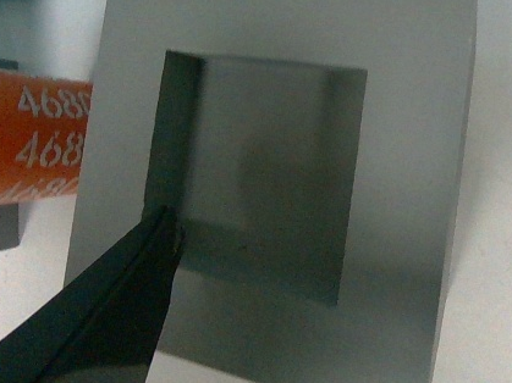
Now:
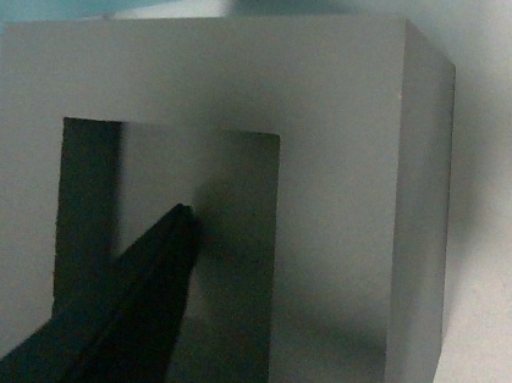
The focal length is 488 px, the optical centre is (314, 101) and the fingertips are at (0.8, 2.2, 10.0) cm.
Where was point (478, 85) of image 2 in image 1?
[492, 68]
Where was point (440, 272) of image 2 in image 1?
[453, 223]
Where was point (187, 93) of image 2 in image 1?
[284, 33]
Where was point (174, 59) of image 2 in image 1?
[275, 5]
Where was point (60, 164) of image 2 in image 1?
[159, 89]
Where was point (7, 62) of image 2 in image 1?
[116, 0]
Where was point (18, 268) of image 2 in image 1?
[111, 179]
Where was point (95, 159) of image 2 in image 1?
[183, 90]
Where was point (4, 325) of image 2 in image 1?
[94, 231]
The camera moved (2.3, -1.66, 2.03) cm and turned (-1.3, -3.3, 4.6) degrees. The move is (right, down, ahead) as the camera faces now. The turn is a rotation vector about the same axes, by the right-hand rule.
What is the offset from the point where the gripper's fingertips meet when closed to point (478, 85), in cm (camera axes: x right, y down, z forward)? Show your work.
Match in image 1: (492, 68)
Lens distortion: small
Without the rotation = (492, 68) rotated by (1.3, 3.3, -4.6) degrees = (521, 40)
Shift in y = 40 - 85 = -45 px
Pixels from centre = 40 - 101 = -61 px
Depth = (focal length * move down - pixels from centre * move ahead) / shift = (488 * (-1.66) - (-61) * 2.03) / (-45) = (-810.08 - (-123.83)) / (-45) = -686.25 / (-45) = 15.2 cm
Right of the camera = (x - centre x) * depth / focal length = (478 - 314) * 15.2 / 488 = 5.1 cm
Down from the camera = (y - centre y) * depth / focal length = (85 - 101) * 15.2 / 488 = -0.5 cm
From the fingertips = (right, down, depth) - fingertips = (5.1, -0.5, 15.2) - (0.8, 2.2, 10.0) = (4.3, -2.7, 5.2) cm
Would closing now pinch that exact spot? no
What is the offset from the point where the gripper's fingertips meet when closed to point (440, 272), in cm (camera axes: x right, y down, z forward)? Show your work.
Match in image 1: (453, 223)
Lens distortion: small
Without the rotation = (453, 223) rotated by (1.3, 3.3, -4.6) degrees = (492, 201)
Shift in y = 201 - 272 = -71 px
Pixels from centre = 201 - 101 = 100 px
Depth = (focal length * move down - pixels from centre * move ahead) / shift = (488 * (-1.66) - 100 * 2.03) / (-71) = (-810.08 - 203) / (-71) = -1013.08 / (-71) = 14.3 cm
Right of the camera = (x - centre x) * depth / focal length = (440 - 314) * 14.3 / 488 = 3.7 cm
Down from the camera = (y - centre y) * depth / focal length = (272 - 101) * 14.3 / 488 = 5.0 cm
From the fingertips = (right, down, depth) - fingertips = (3.7, 5.0, 14.3) - (0.8, 2.2, 10.0) = (2.9, 2.8, 4.3) cm
Would closing now pinch that exact spot? no
